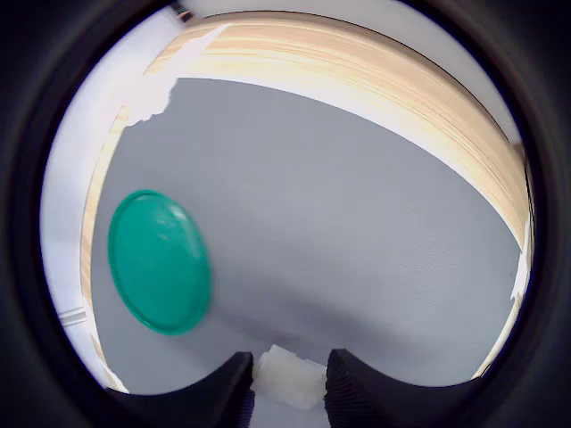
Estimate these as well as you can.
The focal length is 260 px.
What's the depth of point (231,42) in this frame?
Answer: Its depth is about 13 cm.
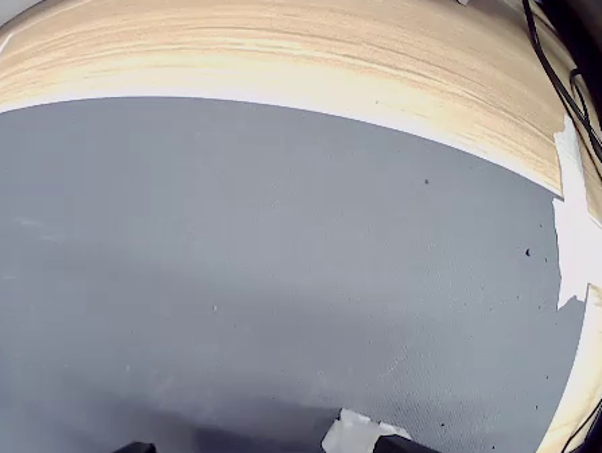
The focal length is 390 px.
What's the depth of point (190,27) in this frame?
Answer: Its depth is about 12 cm.
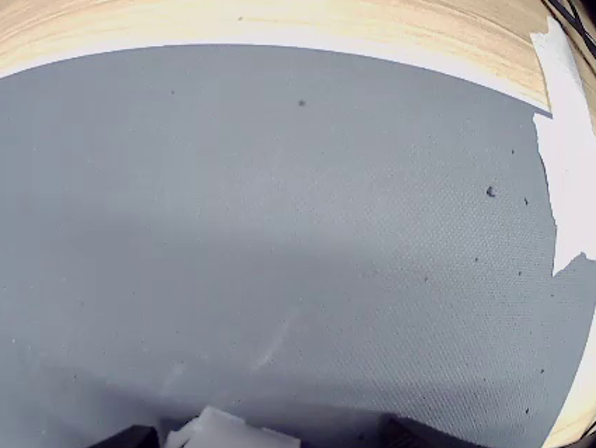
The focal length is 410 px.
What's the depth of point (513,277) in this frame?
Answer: Its depth is about 8 cm.
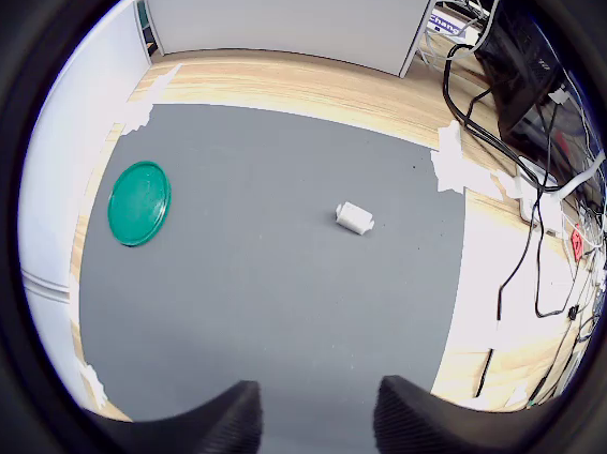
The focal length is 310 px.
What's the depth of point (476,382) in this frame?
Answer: Its depth is about 21 cm.
